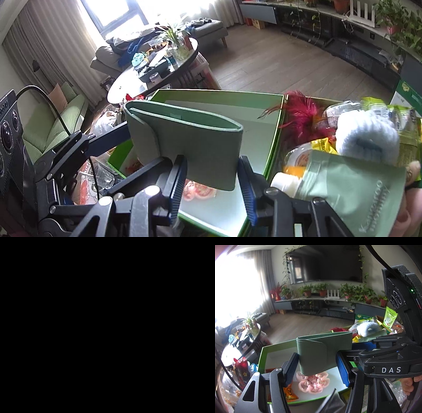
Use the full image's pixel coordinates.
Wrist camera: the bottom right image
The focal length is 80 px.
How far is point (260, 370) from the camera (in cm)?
18.2
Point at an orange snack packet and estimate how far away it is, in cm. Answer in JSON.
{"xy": [290, 393], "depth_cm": 15.8}
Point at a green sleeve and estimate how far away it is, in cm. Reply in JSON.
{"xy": [324, 352], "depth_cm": 10.9}
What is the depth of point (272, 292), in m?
1.689
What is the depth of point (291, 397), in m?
0.150
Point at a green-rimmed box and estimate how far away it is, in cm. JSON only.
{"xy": [260, 358], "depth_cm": 20.4}
